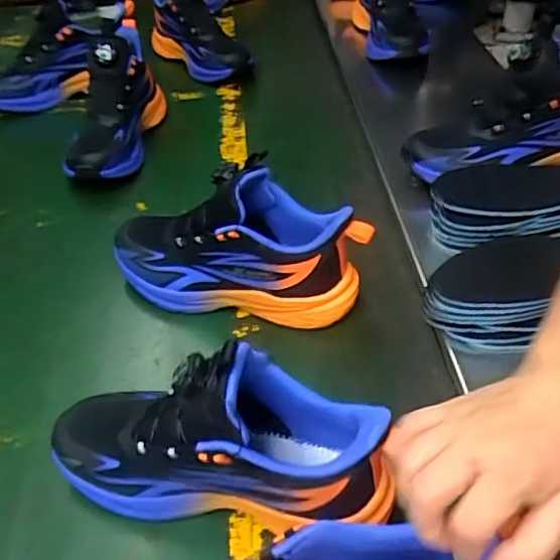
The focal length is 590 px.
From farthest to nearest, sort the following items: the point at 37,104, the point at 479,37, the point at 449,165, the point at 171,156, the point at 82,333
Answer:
the point at 479,37 → the point at 37,104 → the point at 171,156 → the point at 449,165 → the point at 82,333

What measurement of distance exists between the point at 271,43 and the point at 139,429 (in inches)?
36.13

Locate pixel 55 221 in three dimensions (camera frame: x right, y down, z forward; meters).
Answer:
(-0.274, -0.072, 0.721)

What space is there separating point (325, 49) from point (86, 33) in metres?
0.435

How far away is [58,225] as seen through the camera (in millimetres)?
717

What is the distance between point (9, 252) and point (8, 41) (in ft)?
2.414

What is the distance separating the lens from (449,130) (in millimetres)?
664

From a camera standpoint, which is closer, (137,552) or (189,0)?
(137,552)

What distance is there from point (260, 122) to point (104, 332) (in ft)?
1.450

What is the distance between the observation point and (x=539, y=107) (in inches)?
24.26

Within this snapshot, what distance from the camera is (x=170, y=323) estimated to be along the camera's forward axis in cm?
59.1

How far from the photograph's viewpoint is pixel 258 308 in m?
0.554

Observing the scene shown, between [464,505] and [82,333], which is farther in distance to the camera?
[82,333]

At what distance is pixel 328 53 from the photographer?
43.52 inches

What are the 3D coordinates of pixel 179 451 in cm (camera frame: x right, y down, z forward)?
(-6.3, 10.8, 37.1)

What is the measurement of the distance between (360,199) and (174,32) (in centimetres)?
54.1

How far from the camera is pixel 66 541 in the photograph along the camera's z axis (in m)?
0.428

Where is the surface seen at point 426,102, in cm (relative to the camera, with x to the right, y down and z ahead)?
(33.1, -40.2, 133.3)

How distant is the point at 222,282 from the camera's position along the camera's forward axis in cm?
54.6

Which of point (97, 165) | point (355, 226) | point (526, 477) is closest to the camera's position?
point (526, 477)

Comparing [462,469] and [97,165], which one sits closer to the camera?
[462,469]

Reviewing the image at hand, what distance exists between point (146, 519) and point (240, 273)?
21.7 cm

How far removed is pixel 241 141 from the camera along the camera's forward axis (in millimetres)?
820
